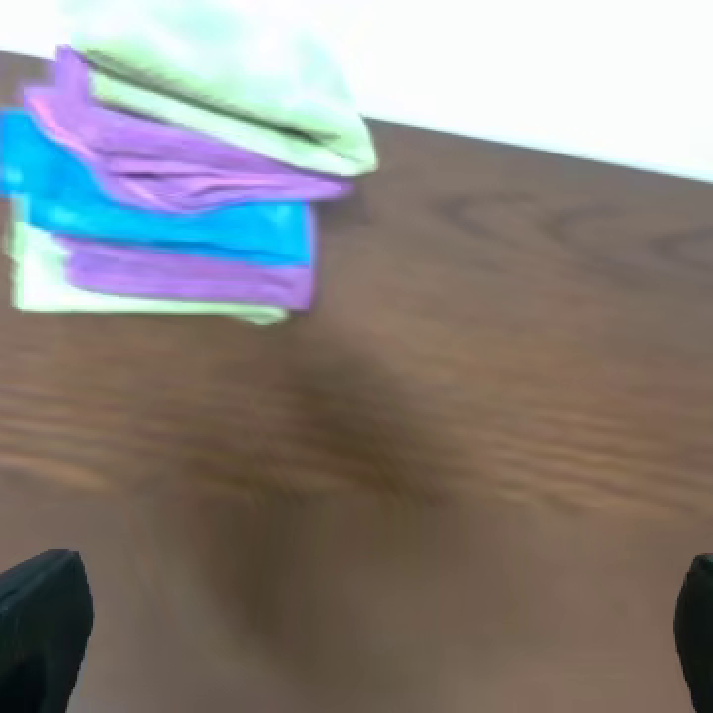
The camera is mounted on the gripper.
Measured sideways from the fingers, the position of the cloth at (216, 66) is 3.3 inches left.
Only counting the approach direction, the cloth at (216, 66) is forward of the fingertip plane by 11.8 inches.
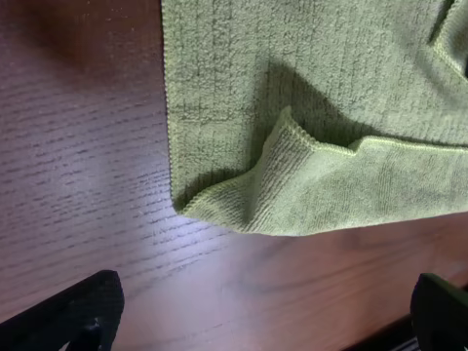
Measured sideways from the fingers, the position of the cloth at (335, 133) is 1.8 inches right.
Only counting the approach direction, the cloth is forward of the fingertip plane by 4.8 inches.
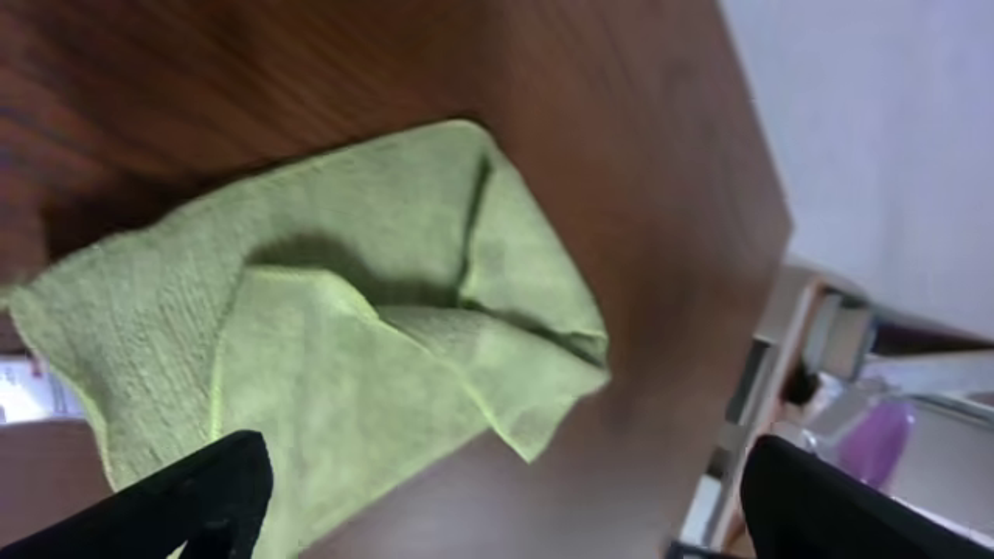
Measured sideways from the fingers, the position of the cloth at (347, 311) is 2.6 inches left.
Only counting the approach direction, the cloth is forward of the fingertip plane by 4.6 inches.
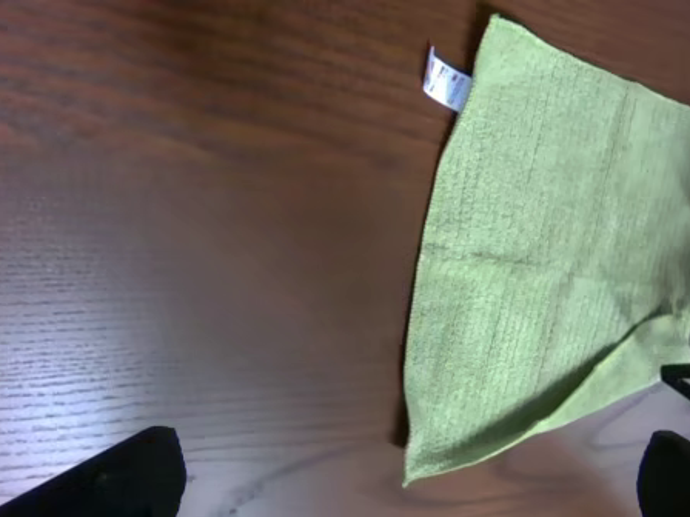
Measured sideways from the fingers, the position of the cloth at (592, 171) is 5.6 inches right.
Only counting the approach direction, the cloth is forward of the fingertip plane by 12.0 inches.
